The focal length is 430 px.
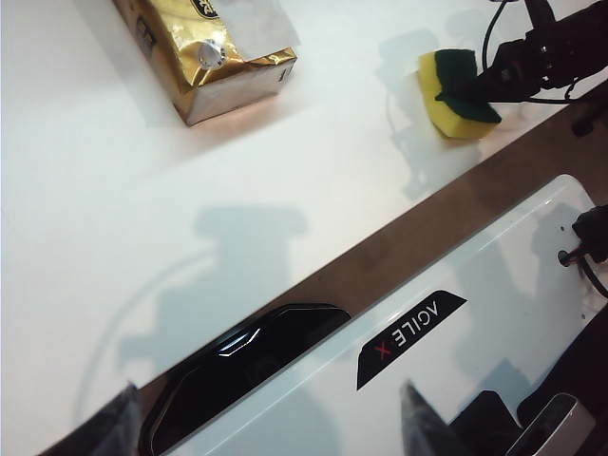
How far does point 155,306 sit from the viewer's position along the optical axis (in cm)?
32.9

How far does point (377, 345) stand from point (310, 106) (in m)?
0.237

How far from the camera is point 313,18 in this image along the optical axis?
45.4 centimetres

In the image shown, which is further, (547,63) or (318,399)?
(547,63)

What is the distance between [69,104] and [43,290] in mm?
146

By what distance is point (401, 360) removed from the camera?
0.396m

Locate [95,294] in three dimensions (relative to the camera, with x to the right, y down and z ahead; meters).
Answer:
(-0.158, 0.048, 0.316)

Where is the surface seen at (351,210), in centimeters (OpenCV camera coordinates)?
(3.8, -1.8, 41.5)

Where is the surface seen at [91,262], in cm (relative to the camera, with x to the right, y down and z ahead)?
(-16.3, 2.5, 32.0)

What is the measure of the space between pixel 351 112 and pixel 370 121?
0.071ft

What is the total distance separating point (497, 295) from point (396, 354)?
14.1 cm

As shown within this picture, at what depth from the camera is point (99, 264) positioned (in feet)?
1.055

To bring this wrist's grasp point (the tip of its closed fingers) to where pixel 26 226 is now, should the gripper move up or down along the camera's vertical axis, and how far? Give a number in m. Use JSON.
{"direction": "up", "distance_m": 0.040}

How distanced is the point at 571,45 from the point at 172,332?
16.89 inches

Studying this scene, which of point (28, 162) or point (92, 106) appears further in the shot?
point (92, 106)

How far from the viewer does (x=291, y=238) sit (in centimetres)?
38.4

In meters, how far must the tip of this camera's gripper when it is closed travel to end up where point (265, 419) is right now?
0.271

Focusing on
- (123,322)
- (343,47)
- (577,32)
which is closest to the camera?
(123,322)

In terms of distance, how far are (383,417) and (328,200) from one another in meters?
0.199

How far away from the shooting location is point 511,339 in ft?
1.476

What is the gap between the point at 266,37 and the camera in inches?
14.10

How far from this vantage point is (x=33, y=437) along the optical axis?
28.2cm

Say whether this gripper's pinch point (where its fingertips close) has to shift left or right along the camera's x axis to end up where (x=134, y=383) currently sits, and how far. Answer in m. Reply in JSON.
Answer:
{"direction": "left", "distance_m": 0.118}

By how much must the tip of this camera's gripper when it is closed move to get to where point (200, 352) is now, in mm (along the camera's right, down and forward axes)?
(-79, 60, 249)

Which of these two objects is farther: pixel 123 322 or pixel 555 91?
pixel 555 91

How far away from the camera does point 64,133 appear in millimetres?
334

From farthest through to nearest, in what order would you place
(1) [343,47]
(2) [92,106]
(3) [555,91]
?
1. (3) [555,91]
2. (1) [343,47]
3. (2) [92,106]
